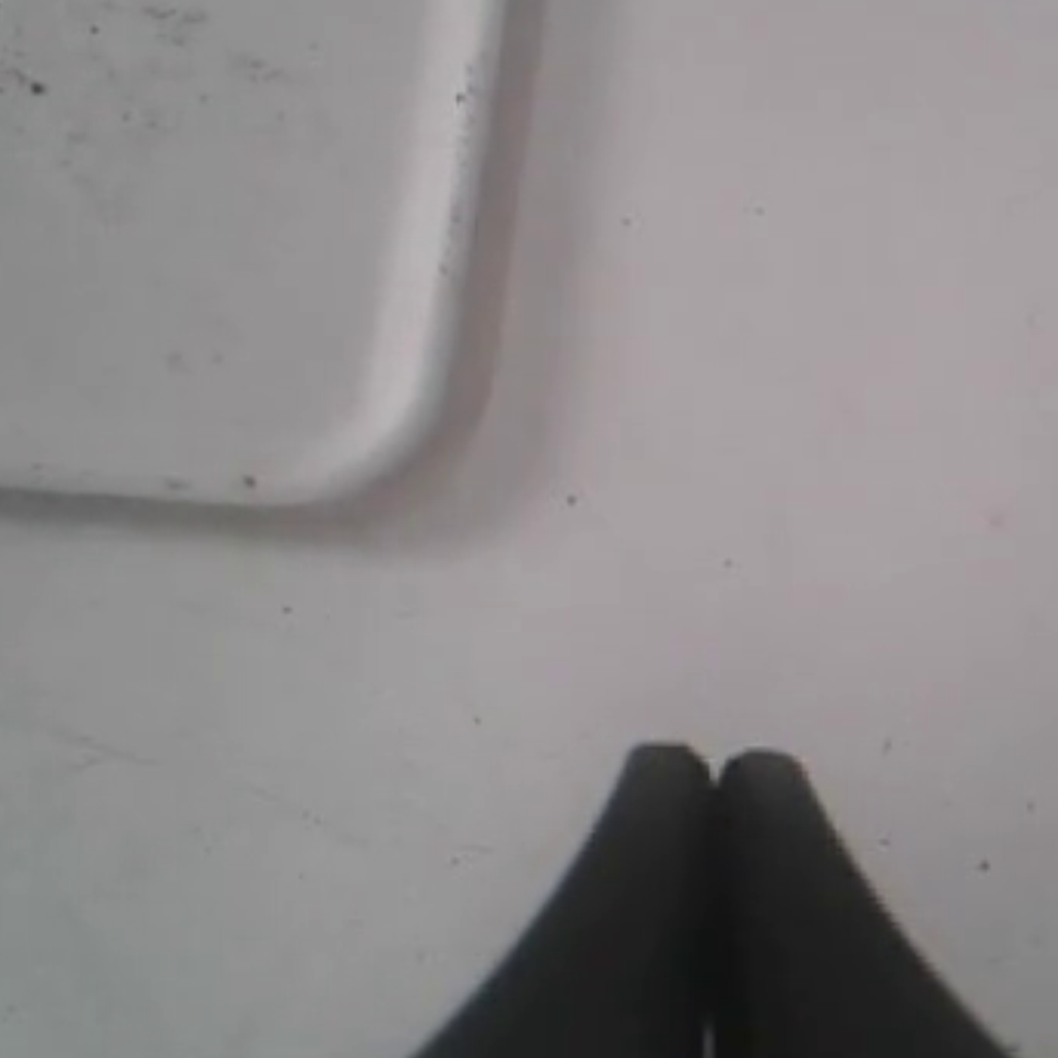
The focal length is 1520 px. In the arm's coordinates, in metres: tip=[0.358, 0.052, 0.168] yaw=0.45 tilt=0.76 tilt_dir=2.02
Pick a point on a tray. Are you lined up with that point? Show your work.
Tray: pixel (112, 78)
Going straight down, the gripper lands at: (684, 1011)
Gap right in the picture ~ -0.130 m
Gap up in the picture ~ 0.191 m
Picture right, in the arm's axes = (cos(yaw), sin(yaw)) = (cos(0.45), sin(0.45)) = (0.900, 0.435)
Picture up, in the arm's axes = (-sin(yaw), cos(yaw)) = (-0.435, 0.900)
Move = gap right * picture right + gap up * picture up = -0.130 * (0.900, 0.435) + 0.191 * (-0.435, 0.900) = (-0.200, 0.115) m
New position = tip + move = (0.358, 0.052) + (-0.200, 0.115) = (0.158, 0.167) m
Length of the move = sqrt((-0.200)**2 + 0.115**2) = 0.231 m
Lined up (within 0.02 m)? 0.231 >= 0.02, so no
